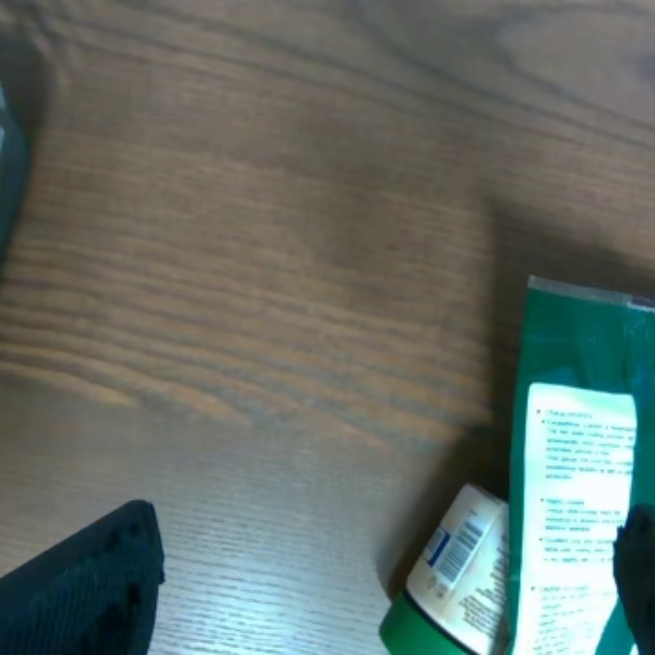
To keep a napkin apart from the barcode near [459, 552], which side of the photo, right or left, should it be placed on?
left
Which edge of the teal packet near [632, 362], left or right as the camera sees it, should a person grab to hold it at the end farthest from the gripper?
right
Which side of the barcode do I nudge, right or left, so it ends up farther from the middle of the image?
left
Trimming the image from the top edge downward, which of the barcode or the teal packet near [632, 362] stays visible longer?
the barcode
